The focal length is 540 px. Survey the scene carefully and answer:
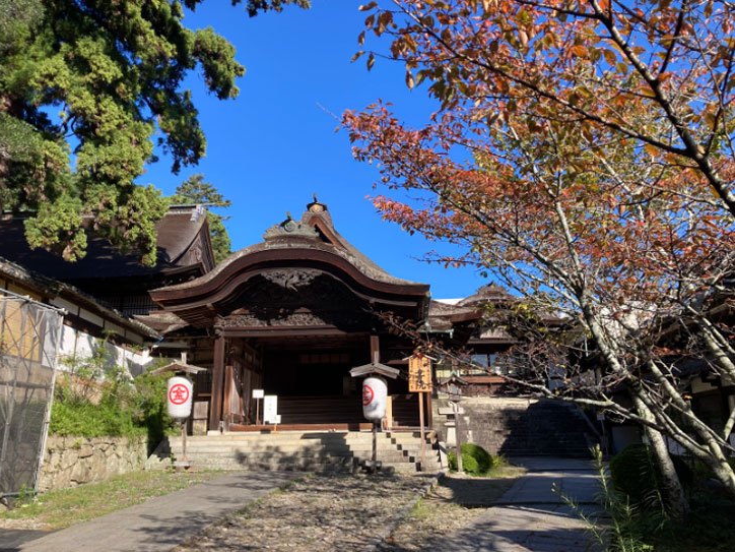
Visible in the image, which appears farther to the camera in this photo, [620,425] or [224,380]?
[620,425]

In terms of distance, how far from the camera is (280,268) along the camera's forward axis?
14.3m

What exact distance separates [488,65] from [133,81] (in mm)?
13482

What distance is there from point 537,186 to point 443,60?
2488 mm

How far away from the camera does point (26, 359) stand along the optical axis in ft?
27.6

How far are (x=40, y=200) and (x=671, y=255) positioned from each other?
41.3 feet

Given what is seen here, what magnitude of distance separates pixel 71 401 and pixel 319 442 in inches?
202

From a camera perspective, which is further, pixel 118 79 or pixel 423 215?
pixel 118 79

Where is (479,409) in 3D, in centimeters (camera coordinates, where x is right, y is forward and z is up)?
(499, 2422, -591)

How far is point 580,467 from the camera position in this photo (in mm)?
15138

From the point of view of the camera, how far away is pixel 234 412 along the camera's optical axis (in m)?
15.4

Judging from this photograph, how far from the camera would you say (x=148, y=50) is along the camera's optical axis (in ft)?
48.2

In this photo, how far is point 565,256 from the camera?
6.54 metres

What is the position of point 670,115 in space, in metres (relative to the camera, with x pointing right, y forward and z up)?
(1.60, 2.88, 0.85)

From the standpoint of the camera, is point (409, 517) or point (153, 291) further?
point (153, 291)

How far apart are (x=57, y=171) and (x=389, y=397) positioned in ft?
32.3

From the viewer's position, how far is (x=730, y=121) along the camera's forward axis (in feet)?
20.6

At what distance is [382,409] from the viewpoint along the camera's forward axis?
11328 mm

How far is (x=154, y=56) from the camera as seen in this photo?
15120mm

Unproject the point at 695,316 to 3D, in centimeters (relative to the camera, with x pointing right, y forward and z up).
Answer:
(261, 434, -32)

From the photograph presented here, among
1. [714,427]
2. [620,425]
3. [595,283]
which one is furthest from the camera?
[620,425]

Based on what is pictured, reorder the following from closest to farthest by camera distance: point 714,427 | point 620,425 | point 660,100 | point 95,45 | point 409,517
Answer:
point 660,100 < point 409,517 < point 714,427 < point 95,45 < point 620,425

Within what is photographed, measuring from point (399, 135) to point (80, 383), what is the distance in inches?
333
